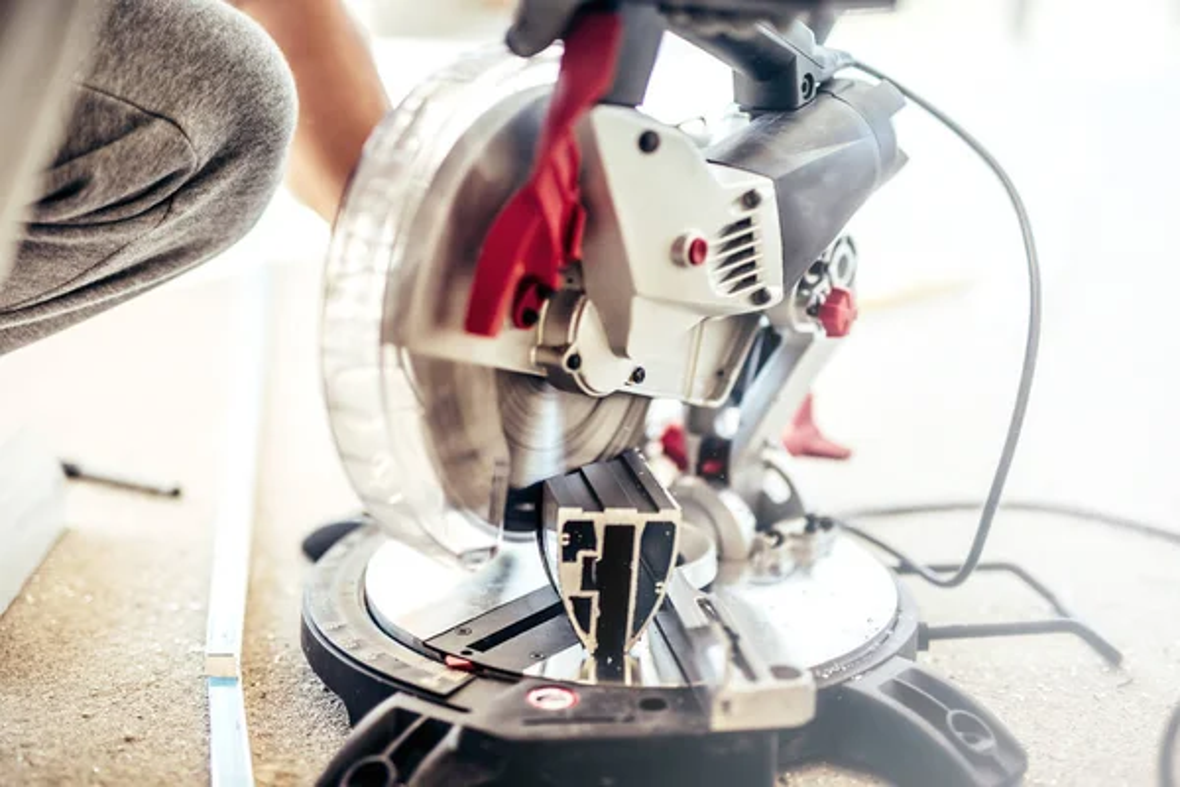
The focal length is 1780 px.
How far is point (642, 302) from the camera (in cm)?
100.6
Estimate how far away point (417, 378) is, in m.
0.96
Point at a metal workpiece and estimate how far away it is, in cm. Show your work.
Location: (610, 551)
Edge pixels: (610, 461), (612, 669)
Size in the image = √((612 - 610)² + (669 - 461)²) = 208 px
Actual size ≈ 12.0 cm
Depth = focal length · actual size / size in the image = 1780 · 12.0 / 208 = 102.7 cm
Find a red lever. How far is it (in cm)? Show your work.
Location: (545, 193)
Edge pixels: (494, 335), (608, 16)
Size in the image = √((608 - 494)² + (335 - 16)²) = 339 px
Actual size ≈ 18.0 cm
Depth = focal length · actual size / size in the image = 1780 · 18.0 / 339 = 94.5 cm
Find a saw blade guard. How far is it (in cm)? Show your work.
Location: (364, 307)
Edge pixels: (412, 544), (423, 83)
Size in the image = √((423 - 412)² + (544 - 83)²) = 461 px
Actual size ≈ 24.9 cm
Depth = focal length · actual size / size in the image = 1780 · 24.9 / 461 = 96.1 cm
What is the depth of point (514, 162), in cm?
96.9
